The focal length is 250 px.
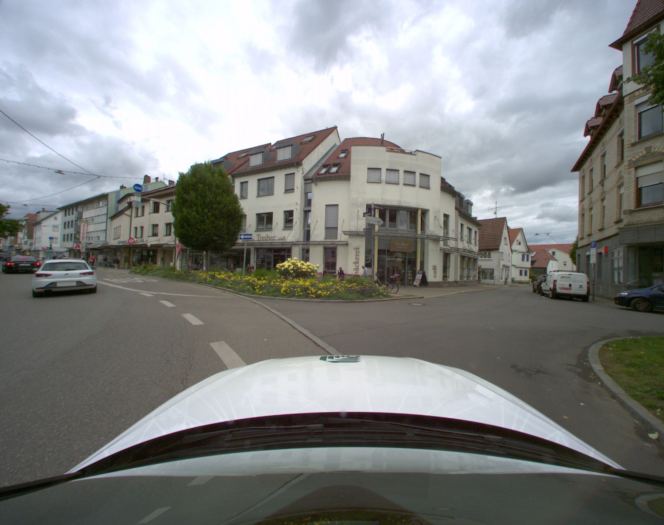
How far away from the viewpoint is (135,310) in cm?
712

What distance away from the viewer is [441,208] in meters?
21.2

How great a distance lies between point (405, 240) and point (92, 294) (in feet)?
59.0

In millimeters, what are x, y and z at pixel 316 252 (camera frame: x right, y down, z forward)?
(-1631, -657, 20185)

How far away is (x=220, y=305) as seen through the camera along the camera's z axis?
7.97m

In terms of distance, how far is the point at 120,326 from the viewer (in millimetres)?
5430

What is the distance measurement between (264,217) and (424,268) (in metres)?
16.4

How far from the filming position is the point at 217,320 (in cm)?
619

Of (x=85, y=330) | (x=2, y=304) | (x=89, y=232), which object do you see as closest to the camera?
(x=85, y=330)

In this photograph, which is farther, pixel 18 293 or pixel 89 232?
pixel 89 232

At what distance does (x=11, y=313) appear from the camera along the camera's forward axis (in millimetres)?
6687

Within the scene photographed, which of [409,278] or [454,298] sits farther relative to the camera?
[409,278]

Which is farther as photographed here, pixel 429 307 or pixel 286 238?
pixel 286 238

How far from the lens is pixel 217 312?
7.04m

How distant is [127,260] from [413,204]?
36442 mm

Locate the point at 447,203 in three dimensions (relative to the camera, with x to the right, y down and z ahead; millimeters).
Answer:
(9842, -5053, 21953)

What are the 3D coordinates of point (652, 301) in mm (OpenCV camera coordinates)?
(13308, 1683, 10483)

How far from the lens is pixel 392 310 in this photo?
323 inches

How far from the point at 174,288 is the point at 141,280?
6836mm

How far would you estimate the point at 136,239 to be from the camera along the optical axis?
111ft

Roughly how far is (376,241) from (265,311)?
13.3 m

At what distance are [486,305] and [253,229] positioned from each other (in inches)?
775

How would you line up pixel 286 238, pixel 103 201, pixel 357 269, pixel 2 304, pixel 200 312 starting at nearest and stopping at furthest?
pixel 200 312 < pixel 2 304 < pixel 357 269 < pixel 286 238 < pixel 103 201
